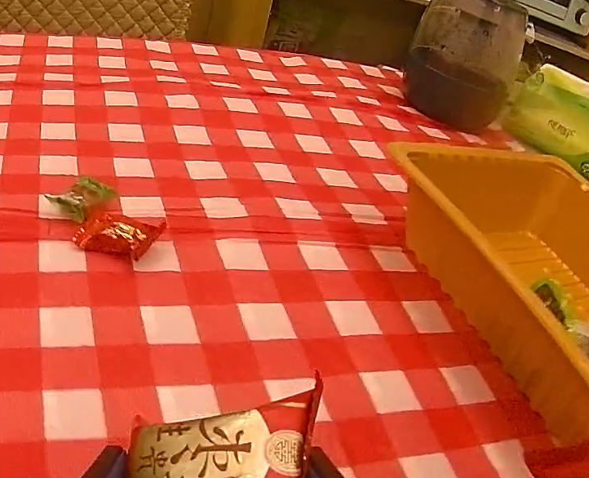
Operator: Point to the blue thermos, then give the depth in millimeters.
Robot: no blue thermos visible
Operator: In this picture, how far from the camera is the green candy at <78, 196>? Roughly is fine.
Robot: 363 mm
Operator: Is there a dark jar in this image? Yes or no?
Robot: yes
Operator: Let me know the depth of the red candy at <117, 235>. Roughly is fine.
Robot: 341 mm
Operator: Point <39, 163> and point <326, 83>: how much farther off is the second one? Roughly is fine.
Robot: 276 mm
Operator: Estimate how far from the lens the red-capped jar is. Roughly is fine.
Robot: no red-capped jar in view
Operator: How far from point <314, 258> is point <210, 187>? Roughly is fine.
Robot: 97 mm
